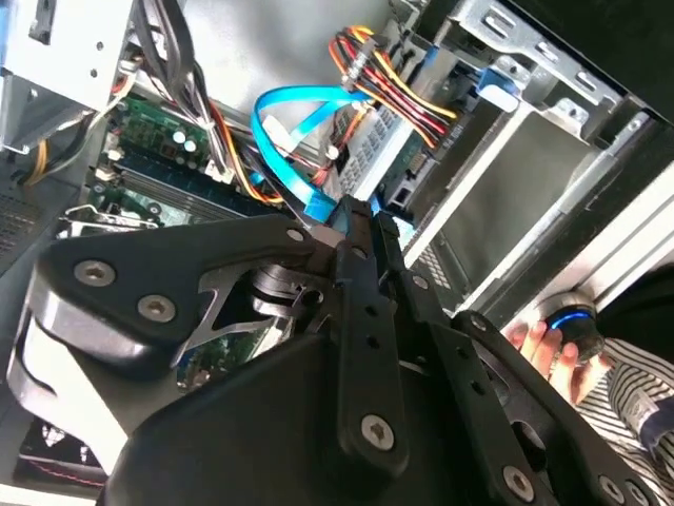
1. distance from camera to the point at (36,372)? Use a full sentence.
The estimated depth of the point at (36,372) from the camera is 7.2 cm.
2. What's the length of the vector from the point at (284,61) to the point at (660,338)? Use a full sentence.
A straight line from the point at (284,61) to the point at (660,338) would be 76.3 cm long.
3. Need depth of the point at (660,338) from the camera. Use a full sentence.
The point at (660,338) has a depth from the camera of 69.8 cm.
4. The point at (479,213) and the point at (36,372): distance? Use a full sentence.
The distance of the point at (479,213) from the point at (36,372) is about 26.9 cm.
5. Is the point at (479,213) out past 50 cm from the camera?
No.
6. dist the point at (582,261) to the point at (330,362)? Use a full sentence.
The direct distance between the point at (582,261) and the point at (330,362) works out to 45.0 cm.
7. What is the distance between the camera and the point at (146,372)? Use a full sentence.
The distance from the camera to the point at (146,372) comes out to 6.9 cm.
